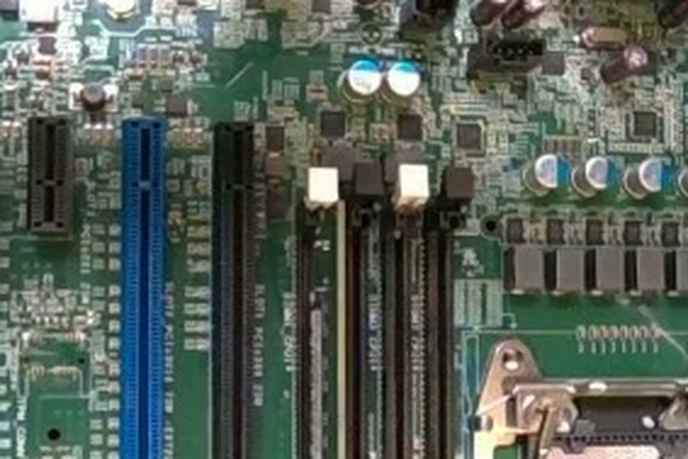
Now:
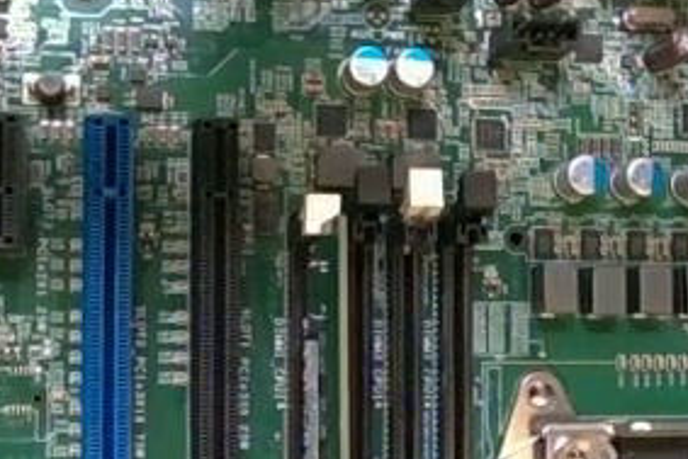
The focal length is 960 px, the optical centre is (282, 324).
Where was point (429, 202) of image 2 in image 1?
[416, 193]
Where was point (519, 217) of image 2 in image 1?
[493, 207]
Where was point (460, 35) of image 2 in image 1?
[443, 50]
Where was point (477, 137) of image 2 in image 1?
[457, 138]
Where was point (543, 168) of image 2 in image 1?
[514, 165]
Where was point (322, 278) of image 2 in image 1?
[324, 255]
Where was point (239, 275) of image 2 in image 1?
[254, 256]
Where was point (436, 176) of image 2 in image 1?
[422, 171]
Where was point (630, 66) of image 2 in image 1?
[589, 78]
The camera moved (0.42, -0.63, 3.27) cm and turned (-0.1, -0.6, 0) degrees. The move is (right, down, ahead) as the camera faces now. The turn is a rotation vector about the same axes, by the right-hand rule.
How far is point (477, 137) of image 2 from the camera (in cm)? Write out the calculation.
In image 1: (457, 138)
Lens distortion: small
Corrected for the turn = (457, 138) rotated by (0.1, 0.6, 0) degrees = (467, 136)
Shift in x = 467 - 477 = -10 px
Pixels from centre = 467 - 282 = 185 px
Depth = (focal length * move right - pixels from centre * move ahead) / shift = (960 * 0.42 - 185 * 3.27) / (-10) = (403.2 - 604.95) / (-10) = -201.75 / (-10) = 20.2 cm
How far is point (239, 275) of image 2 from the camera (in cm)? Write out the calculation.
In image 1: (254, 256)
Lens distortion: small
Corrected for the turn = (254, 256) rotated by (0.1, 0.6, 0) degrees = (264, 254)
Shift in x = 264 - 239 = 25 px
Pixels from centre = 264 - 282 = -18 px
Depth = (focal length * move right - pixels from centre * move ahead) / shift = (960 * 0.42 - (-18) * 3.27) / 25 = (403.2 - (-58.86)) / 25 = 462.06 / 25 = 18.5 cm
